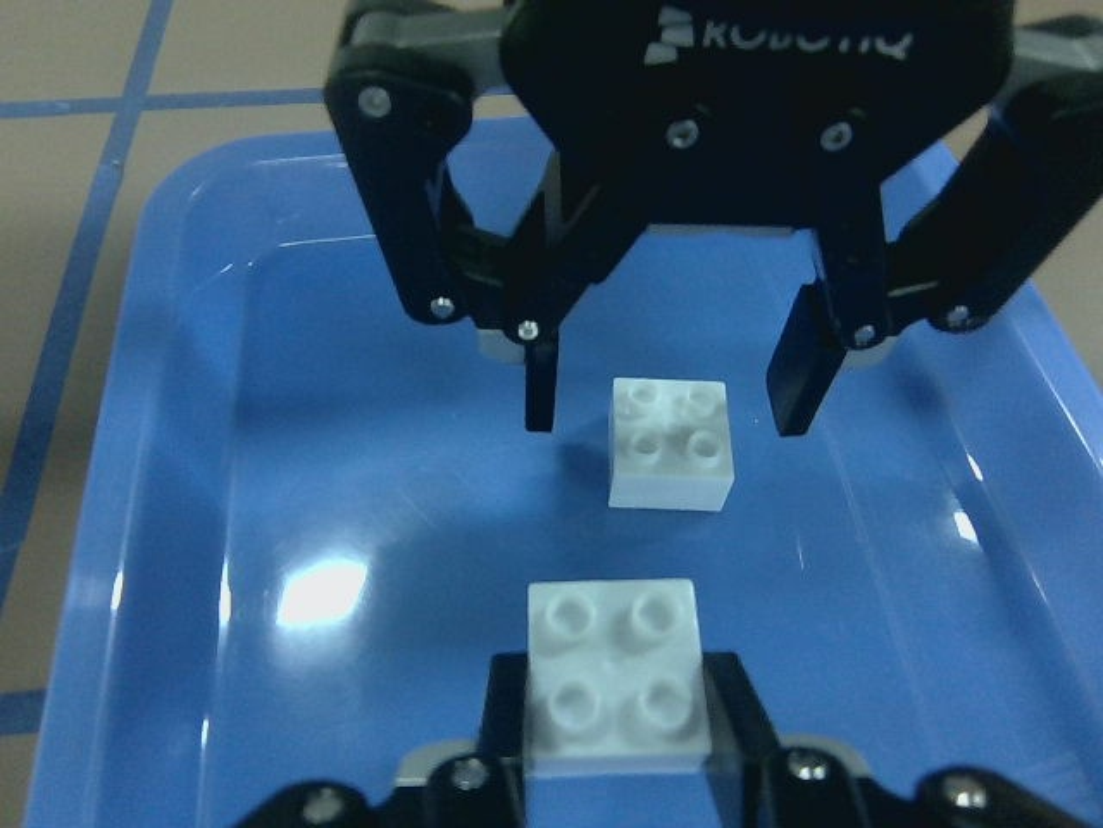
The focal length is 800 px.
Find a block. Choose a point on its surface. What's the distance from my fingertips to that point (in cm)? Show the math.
Where the fingertips would meet: pixel (614, 702), depth ≈ 16.0 cm
Block: pixel (667, 423), depth ≈ 22.0 cm
Forward = object depth - fingertip depth = 22.0 - 16.0 = 6.0 cm
Right of the fingertips ≈ 1.9 cm
Down from the fingertips ≈ -5.5 cm
Straight-line distance = sqrt(forward^2 + right^2 + down^2) = sqrt(6.0^2 + 1.9^2 + (-5.5)^2) = 8.4 cm
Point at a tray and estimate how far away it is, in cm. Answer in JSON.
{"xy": [323, 516], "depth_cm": 22.7}
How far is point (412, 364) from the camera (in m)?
0.256
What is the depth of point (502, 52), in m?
0.115
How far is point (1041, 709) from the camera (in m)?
0.202
